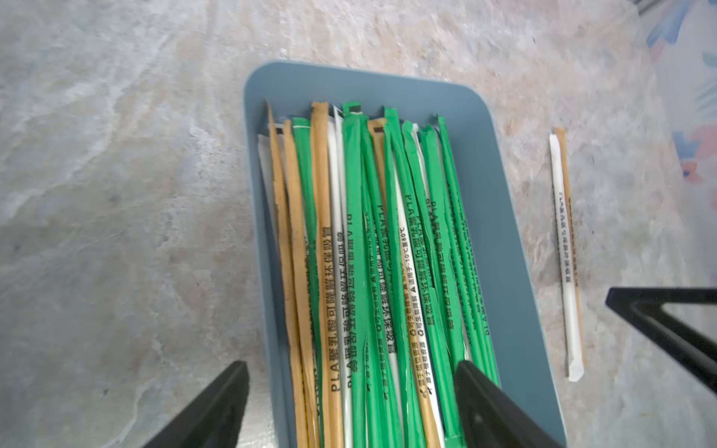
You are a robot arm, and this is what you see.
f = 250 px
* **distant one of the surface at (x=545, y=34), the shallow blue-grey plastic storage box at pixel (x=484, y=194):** The surface at (x=545, y=34)
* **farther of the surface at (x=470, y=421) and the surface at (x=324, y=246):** The surface at (x=324, y=246)
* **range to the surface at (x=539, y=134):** 28.2 centimetres
